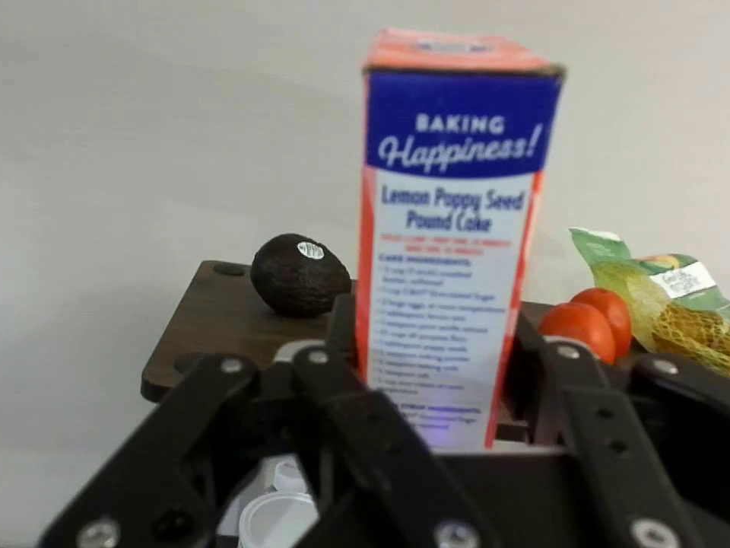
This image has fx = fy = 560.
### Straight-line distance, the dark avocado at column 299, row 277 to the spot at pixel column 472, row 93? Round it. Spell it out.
Fourteen inches.

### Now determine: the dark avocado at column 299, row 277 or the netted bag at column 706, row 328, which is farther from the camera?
The netted bag.

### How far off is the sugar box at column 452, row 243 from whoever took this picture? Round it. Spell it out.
Five inches.

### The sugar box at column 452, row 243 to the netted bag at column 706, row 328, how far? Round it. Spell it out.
Nineteen inches.

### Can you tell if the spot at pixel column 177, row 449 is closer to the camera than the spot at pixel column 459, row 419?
Yes.

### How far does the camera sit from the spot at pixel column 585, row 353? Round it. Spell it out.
Five inches.

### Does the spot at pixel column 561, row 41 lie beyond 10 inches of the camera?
Yes.

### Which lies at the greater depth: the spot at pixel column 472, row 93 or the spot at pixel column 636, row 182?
The spot at pixel column 636, row 182.

